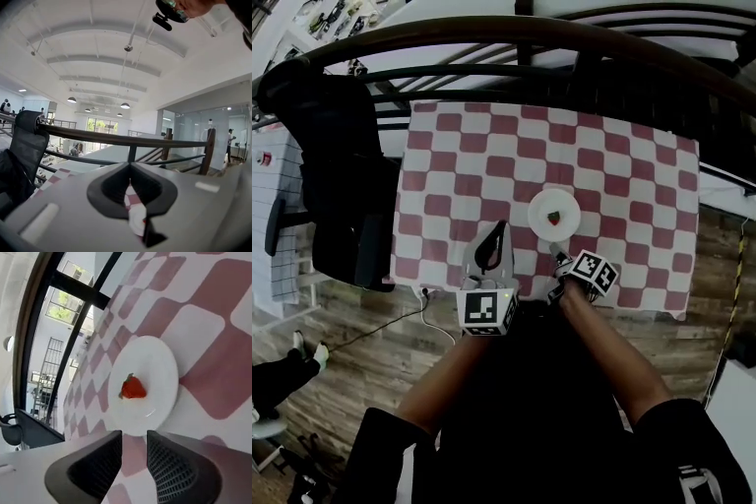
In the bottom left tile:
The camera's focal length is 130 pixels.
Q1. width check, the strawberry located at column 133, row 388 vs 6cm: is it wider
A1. no

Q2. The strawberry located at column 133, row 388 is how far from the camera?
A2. 17.9cm

